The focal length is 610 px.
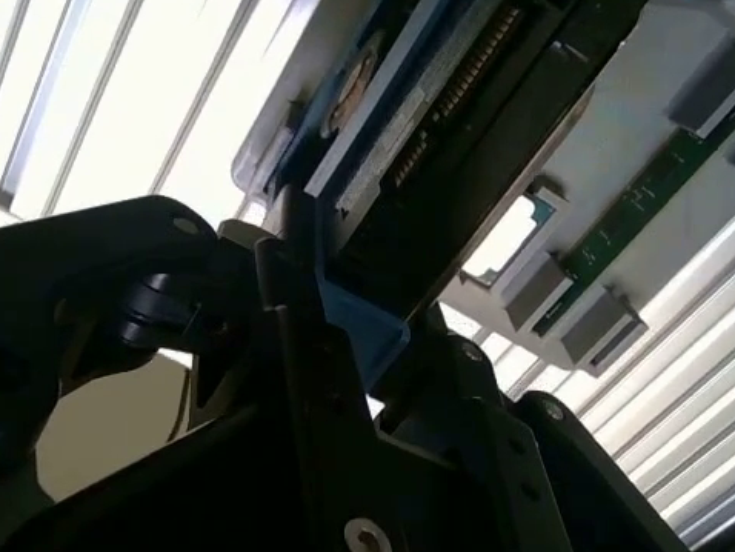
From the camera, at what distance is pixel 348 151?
142 mm

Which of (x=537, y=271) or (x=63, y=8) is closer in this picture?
(x=63, y=8)

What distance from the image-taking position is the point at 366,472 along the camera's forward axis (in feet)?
0.241

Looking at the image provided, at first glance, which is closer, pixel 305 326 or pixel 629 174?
pixel 305 326

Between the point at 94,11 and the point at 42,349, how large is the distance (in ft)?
0.719

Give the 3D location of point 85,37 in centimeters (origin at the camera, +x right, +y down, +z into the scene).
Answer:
(-11.8, -10.0, 24.5)

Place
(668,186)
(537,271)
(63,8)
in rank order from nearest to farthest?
1. (63,8)
2. (668,186)
3. (537,271)

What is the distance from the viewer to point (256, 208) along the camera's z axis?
284mm

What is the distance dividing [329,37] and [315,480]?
21.6 centimetres

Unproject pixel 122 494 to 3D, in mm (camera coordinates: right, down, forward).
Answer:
(-26, 24, 64)

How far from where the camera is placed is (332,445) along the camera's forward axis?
74 mm

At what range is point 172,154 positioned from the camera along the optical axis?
27.1 centimetres

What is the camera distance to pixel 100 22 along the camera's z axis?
24.3 cm

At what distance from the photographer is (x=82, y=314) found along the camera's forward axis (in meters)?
0.088

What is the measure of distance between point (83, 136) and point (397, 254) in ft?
0.667

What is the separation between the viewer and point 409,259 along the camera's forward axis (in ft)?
0.407

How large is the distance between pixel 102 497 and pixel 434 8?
0.380 feet

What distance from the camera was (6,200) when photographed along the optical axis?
279 mm

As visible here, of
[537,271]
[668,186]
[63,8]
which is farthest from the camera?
[537,271]

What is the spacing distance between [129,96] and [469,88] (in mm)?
192

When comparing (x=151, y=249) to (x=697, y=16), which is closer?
(x=151, y=249)

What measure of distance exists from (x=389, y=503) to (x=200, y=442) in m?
0.024

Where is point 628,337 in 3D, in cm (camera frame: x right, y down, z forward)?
(12.0, 2.8, 28.9)
